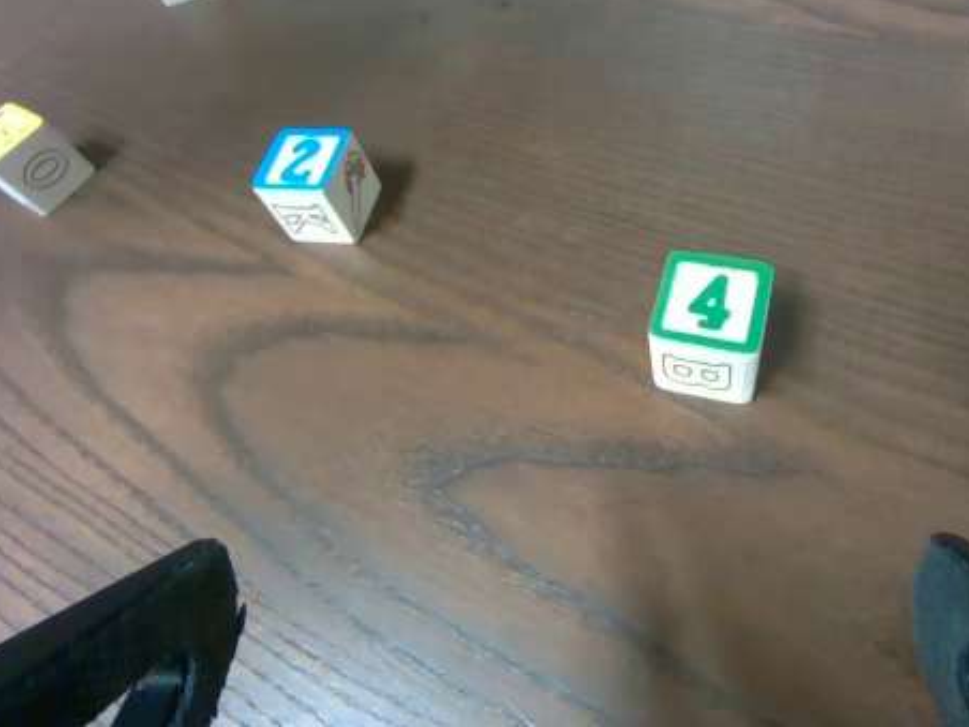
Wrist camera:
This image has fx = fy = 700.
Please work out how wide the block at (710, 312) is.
2.9 centimetres.
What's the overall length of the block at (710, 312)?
4.2 centimetres.
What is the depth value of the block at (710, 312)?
18.7 centimetres.
